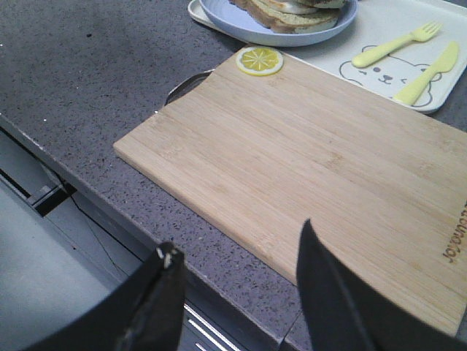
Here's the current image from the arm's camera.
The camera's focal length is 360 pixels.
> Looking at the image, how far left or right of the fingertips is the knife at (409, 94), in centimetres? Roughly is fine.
Close to 20 cm right.
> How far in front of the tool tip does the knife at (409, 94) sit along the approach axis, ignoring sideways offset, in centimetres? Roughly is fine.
33 cm more.
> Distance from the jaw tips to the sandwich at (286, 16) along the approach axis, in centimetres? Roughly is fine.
It's 42 cm.
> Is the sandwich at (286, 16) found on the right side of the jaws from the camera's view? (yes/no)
yes
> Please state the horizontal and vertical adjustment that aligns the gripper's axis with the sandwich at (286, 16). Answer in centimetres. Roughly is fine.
It's 7 cm right and 9 cm up in the gripper's frame.
